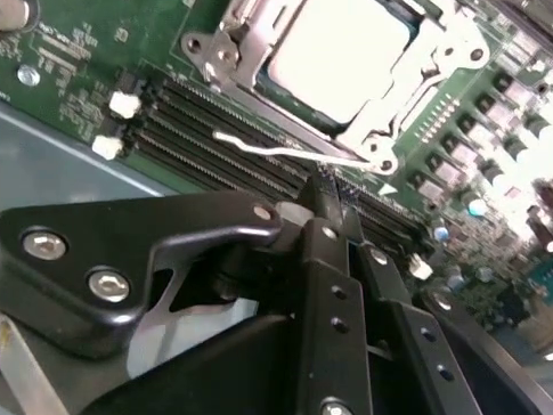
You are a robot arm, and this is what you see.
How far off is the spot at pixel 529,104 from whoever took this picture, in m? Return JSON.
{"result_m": 0.182}
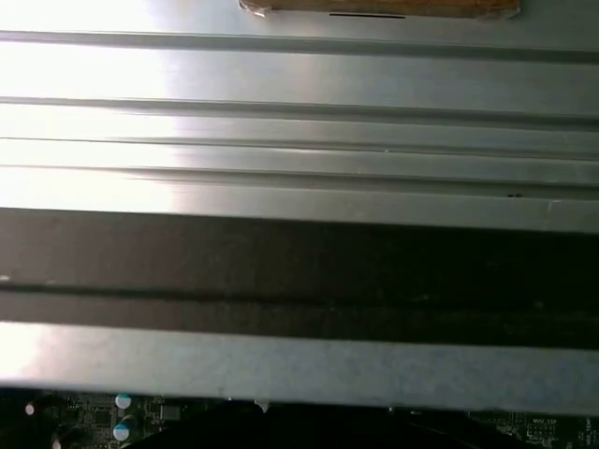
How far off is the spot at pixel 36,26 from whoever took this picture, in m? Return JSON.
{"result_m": 0.219}
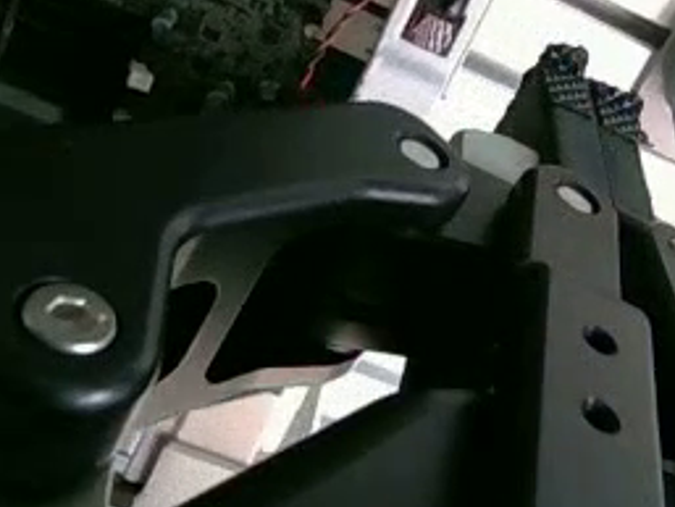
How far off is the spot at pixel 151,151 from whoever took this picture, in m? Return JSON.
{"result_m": 0.096}
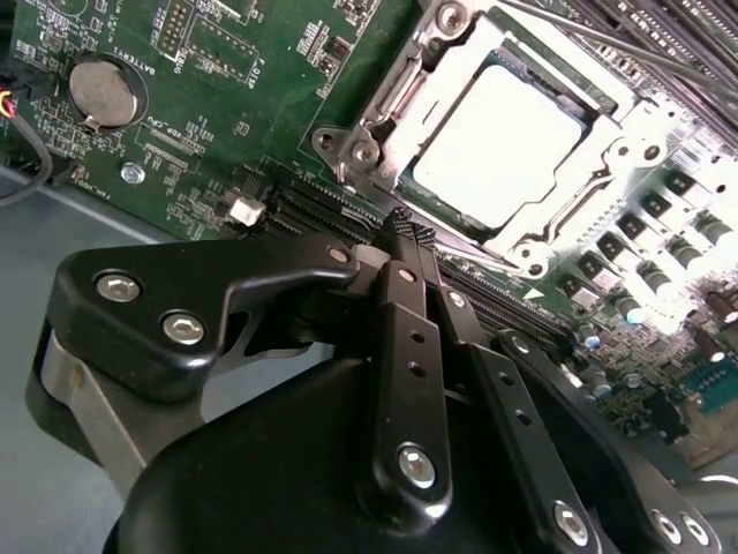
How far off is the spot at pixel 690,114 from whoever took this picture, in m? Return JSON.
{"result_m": 0.145}
